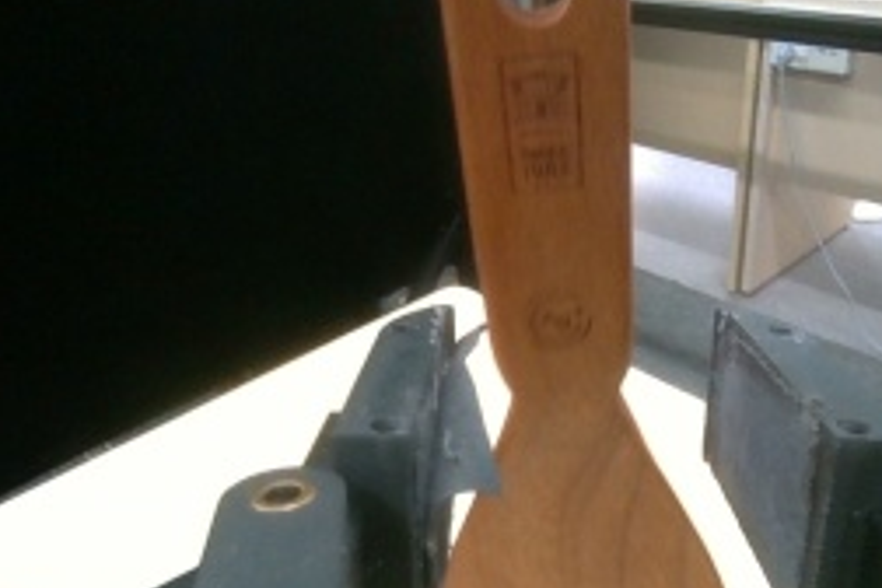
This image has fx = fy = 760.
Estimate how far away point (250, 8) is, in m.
0.752
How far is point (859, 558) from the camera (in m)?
0.073
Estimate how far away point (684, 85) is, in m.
1.736
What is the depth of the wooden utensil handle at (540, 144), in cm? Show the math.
True size ≈ 1.9 cm
Opposite edges: (464, 148), (629, 140)
Size in pixels = √((629 − 464)² + (148 − 140)²) = 165 px
Distance = focal length × true size ÷ size in pixels = 760 × 1.9 ÷ 165 = 8.8 cm
